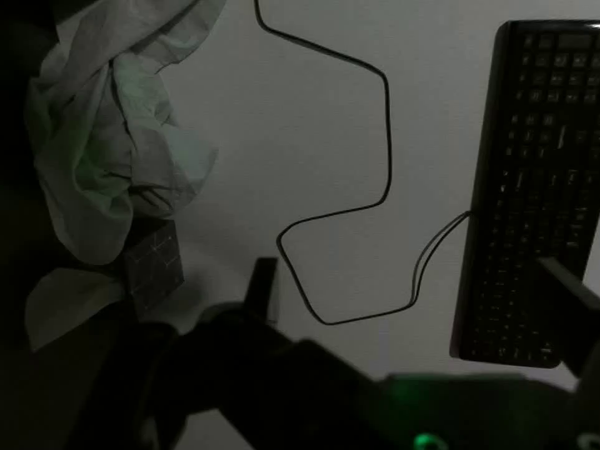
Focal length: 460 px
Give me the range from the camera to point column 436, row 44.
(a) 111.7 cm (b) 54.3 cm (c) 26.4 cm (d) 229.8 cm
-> (b)
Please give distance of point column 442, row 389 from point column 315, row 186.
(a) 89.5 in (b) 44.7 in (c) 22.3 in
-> (c)
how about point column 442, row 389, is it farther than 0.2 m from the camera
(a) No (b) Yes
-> (a)
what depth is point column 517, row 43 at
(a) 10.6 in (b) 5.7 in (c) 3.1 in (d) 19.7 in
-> (d)
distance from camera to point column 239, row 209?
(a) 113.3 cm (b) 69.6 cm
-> (b)
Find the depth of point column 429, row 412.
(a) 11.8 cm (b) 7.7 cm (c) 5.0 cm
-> (b)
